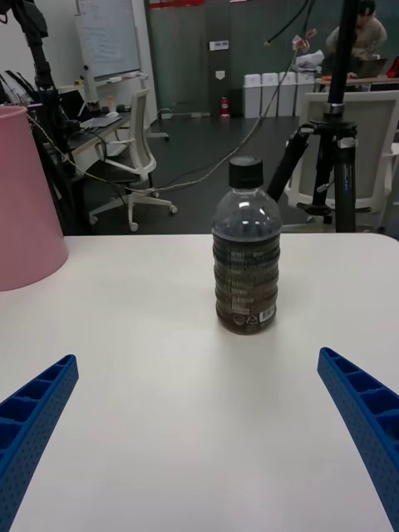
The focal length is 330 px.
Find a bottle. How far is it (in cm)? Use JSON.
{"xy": [245, 231], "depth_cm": 29.1}
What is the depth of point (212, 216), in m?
2.59
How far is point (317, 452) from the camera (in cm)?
24.8
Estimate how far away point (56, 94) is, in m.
0.88
